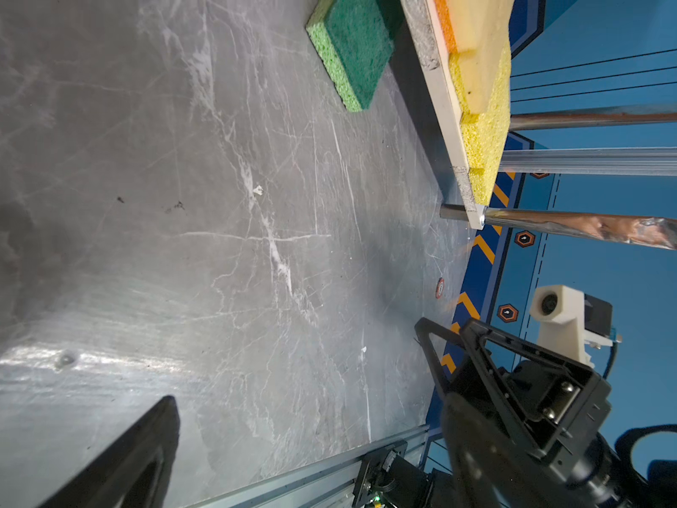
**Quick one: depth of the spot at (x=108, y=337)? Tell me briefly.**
The estimated depth of the spot at (x=108, y=337) from the camera is 12.6 centimetres.

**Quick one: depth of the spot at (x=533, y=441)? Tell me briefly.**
The estimated depth of the spot at (x=533, y=441) from the camera is 19.8 centimetres.

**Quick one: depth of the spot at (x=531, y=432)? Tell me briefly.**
The estimated depth of the spot at (x=531, y=432) from the camera is 20.7 centimetres.

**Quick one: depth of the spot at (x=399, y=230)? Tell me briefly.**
The estimated depth of the spot at (x=399, y=230) from the camera is 38.4 centimetres.

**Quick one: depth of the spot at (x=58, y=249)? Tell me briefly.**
The estimated depth of the spot at (x=58, y=249) from the camera is 10.5 centimetres.

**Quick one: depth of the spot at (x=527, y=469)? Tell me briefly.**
The estimated depth of the spot at (x=527, y=469) from the camera is 6.9 centimetres.

